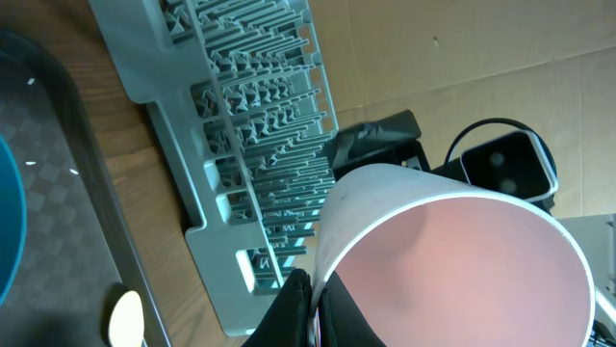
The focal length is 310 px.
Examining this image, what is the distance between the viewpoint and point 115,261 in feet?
0.918

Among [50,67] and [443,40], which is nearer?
[50,67]

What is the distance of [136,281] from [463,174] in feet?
0.960

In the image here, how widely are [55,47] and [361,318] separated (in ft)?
1.084

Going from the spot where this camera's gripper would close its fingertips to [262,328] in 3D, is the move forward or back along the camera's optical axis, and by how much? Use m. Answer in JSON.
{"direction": "back", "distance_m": 0.035}

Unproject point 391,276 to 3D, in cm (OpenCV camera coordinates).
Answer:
(3.8, 4.8, 14.8)

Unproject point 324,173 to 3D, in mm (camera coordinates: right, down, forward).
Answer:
(26, -3, 575)

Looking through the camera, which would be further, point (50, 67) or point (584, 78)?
point (584, 78)

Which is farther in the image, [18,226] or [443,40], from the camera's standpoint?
[443,40]

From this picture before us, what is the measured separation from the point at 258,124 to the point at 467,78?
0.543 meters

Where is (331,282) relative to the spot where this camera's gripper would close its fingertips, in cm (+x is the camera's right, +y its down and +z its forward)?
(0.6, -0.6, -1.4)

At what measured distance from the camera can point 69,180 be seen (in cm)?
25.4

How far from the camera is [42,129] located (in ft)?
0.791

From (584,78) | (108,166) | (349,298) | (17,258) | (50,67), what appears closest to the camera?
(349,298)

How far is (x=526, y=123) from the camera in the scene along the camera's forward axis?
76.8 cm

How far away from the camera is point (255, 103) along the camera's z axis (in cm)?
55.8

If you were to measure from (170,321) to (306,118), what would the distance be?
0.484m

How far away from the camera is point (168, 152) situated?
1.134 ft

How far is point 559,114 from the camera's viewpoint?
2.453 ft

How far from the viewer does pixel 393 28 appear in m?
0.767

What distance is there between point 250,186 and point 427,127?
631 millimetres

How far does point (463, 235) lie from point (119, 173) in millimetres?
304

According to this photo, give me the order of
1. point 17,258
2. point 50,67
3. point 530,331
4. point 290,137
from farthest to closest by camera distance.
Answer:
point 290,137 → point 50,67 → point 17,258 → point 530,331

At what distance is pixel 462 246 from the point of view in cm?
12.6

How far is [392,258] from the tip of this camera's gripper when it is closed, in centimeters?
7.1

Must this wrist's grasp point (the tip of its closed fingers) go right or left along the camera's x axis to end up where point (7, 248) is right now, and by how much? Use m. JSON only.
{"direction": "left", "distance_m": 0.169}

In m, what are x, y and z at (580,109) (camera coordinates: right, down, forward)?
(0.643, -0.155, 0.736)
